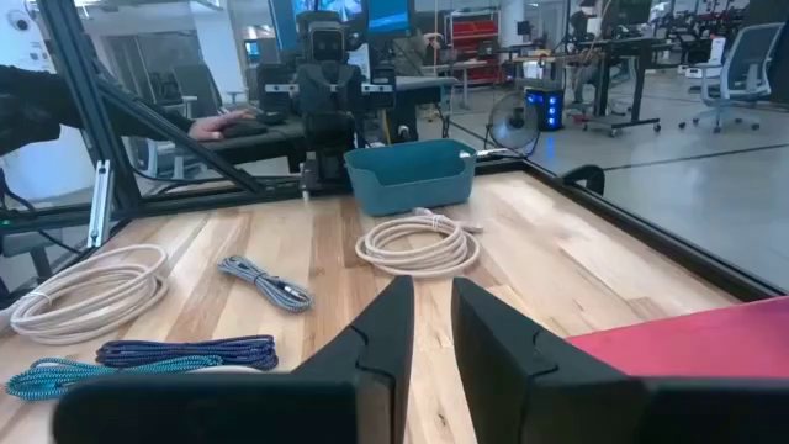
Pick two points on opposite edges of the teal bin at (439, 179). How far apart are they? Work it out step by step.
Real span ≈ 18.8 cm
Edge pixels: (351, 184), (474, 169)
Span in the image = √((474 − 351)² + (184 − 169)²) = 124 px
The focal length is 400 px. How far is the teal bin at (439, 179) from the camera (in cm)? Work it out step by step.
Depth = focal length × real span / span in the image = 400 × 18.8 / 124 = 60.6 cm
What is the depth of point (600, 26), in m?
4.29
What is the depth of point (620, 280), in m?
0.41
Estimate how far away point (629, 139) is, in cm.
440.7
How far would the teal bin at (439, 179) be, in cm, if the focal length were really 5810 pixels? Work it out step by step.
Depth = focal length × real span / span in the image = 5810 × 18.8 / 124 = 880.9 cm
